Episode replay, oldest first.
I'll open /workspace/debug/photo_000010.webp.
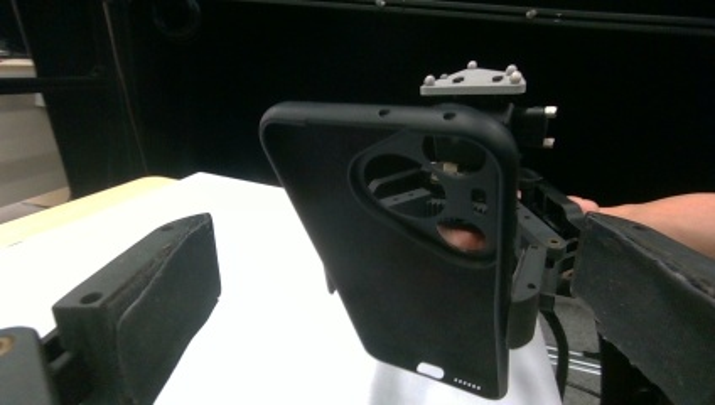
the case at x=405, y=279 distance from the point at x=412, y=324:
4 cm.
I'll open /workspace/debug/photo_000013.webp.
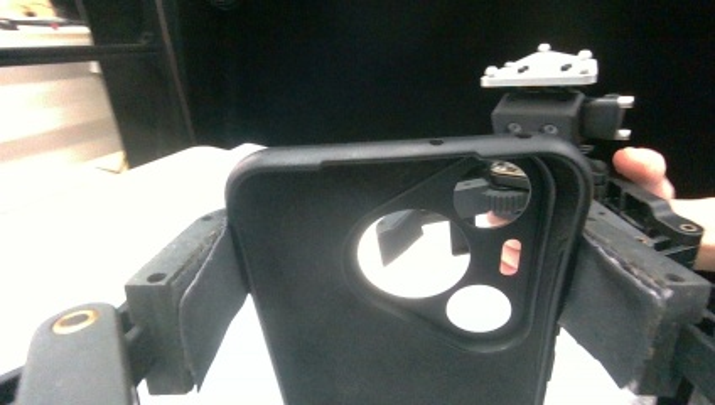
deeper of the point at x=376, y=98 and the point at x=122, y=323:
The point at x=376, y=98.
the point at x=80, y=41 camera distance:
137 cm.
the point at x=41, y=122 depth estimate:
134 cm.
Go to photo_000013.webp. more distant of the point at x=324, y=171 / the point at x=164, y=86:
The point at x=164, y=86.
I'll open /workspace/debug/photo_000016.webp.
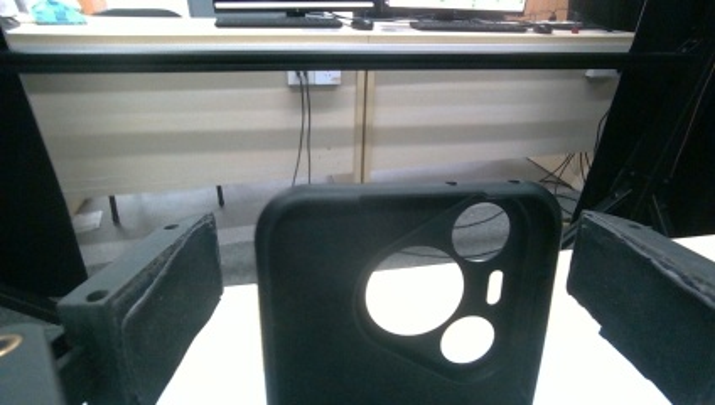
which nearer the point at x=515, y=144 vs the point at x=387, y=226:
The point at x=387, y=226.
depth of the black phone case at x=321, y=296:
9 cm.
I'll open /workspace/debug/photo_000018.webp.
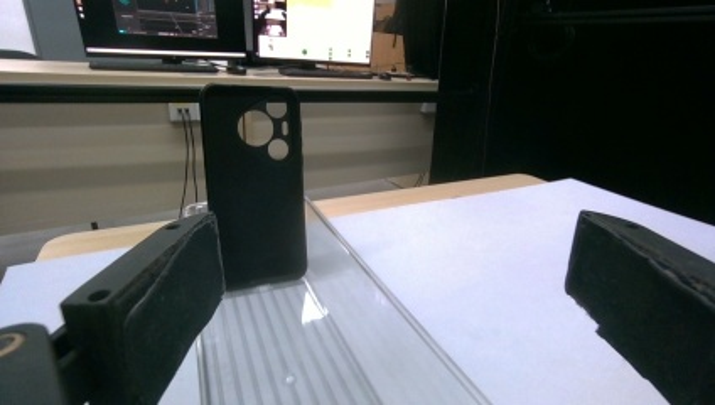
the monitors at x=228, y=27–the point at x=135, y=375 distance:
181 cm.
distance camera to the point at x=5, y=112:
107 cm.
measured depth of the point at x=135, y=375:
6 cm.
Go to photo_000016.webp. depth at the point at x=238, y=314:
27 cm.
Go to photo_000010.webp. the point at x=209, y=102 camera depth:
143 cm.
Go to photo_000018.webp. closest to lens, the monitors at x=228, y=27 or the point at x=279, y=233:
The point at x=279, y=233.
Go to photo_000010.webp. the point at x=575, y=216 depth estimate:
19 cm.
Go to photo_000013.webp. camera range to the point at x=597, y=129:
20 cm.
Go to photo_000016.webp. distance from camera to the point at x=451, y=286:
32 cm.
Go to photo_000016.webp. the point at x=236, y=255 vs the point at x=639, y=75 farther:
The point at x=236, y=255.
